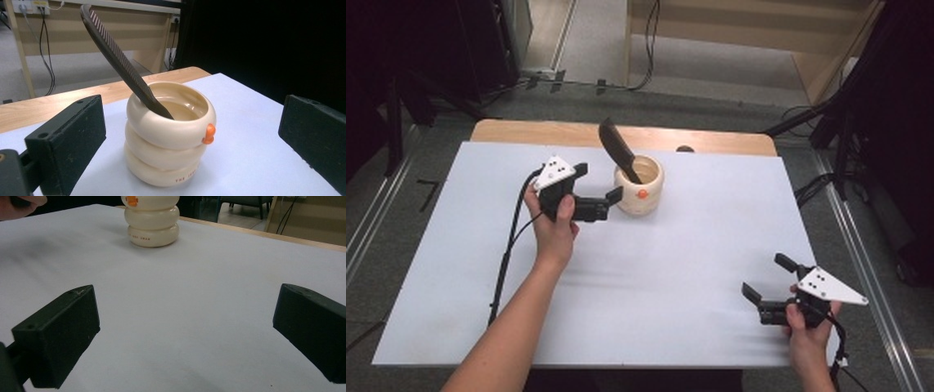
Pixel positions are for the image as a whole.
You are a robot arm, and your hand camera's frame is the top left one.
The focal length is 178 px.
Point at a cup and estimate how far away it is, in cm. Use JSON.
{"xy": [169, 139], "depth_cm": 17.0}
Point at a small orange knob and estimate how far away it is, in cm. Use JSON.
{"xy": [210, 135], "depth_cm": 17.9}
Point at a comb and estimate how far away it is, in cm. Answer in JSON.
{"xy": [118, 61], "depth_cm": 13.9}
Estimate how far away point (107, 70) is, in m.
1.931
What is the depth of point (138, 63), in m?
2.152
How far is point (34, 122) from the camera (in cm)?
28.6
